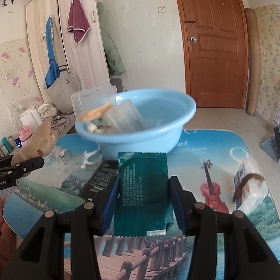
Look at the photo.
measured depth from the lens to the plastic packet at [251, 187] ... 12.1 centimeters
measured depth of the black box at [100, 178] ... 21.8 centimeters
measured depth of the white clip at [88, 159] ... 30.3 centimeters
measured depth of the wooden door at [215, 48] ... 114.3 centimeters
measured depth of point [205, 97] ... 154.0 centimeters
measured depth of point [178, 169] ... 24.2 centimeters
